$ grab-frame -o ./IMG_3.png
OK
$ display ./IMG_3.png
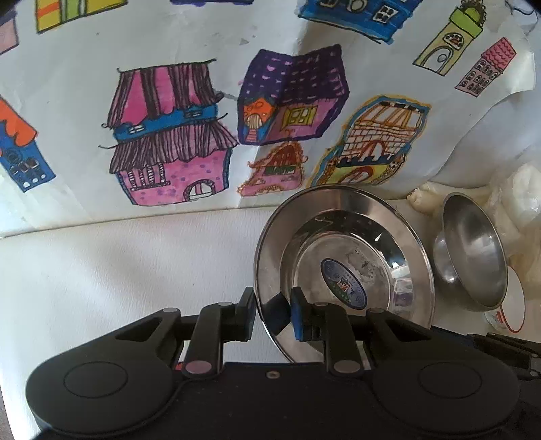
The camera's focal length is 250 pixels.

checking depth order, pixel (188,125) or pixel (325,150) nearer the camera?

Pixel (188,125).

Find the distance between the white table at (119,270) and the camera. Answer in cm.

Approximately 15.4cm.

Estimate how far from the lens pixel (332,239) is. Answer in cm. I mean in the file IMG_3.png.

Approximately 19.4cm.

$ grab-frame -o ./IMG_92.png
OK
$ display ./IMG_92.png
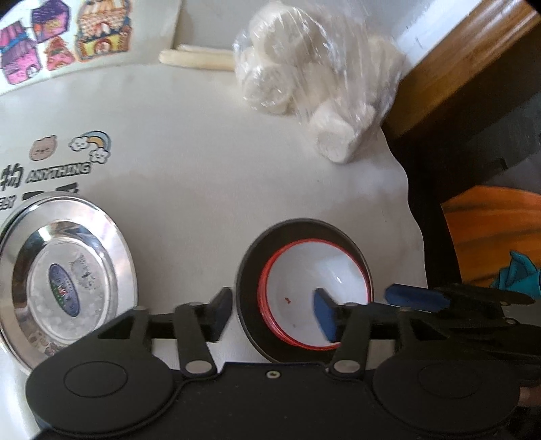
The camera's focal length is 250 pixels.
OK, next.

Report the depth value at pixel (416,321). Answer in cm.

Approximately 8.3cm.

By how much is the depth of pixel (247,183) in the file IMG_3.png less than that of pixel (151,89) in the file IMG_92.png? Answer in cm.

7.6cm.

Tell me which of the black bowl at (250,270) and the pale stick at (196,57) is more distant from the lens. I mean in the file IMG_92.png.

The pale stick.

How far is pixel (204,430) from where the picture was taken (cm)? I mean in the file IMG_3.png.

Approximately 3.9cm.

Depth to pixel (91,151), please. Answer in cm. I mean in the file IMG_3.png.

Approximately 10.9cm.

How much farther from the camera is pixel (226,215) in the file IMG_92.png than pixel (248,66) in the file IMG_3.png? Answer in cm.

15.0cm.

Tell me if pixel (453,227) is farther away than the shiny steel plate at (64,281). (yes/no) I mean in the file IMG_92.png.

Yes.

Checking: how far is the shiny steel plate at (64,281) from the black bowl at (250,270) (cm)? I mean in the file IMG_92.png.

Approximately 17.0cm.

